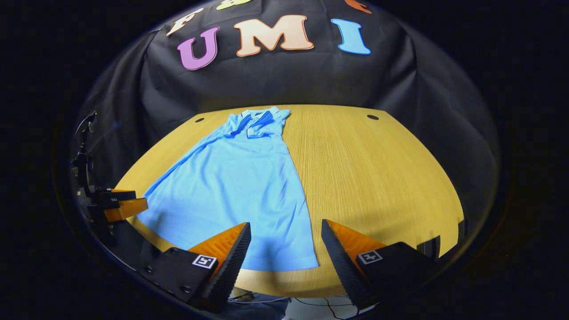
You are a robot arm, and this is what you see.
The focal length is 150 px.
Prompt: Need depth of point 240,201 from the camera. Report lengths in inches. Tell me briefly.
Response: 9.5 inches from the camera.

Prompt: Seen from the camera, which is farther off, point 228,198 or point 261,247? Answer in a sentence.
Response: That's point 228,198.

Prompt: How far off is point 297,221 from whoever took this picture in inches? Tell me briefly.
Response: 8.0 inches.

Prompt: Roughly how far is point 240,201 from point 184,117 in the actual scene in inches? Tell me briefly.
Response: Close to 32.2 inches.

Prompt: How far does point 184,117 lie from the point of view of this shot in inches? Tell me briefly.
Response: Looks like 26.8 inches.

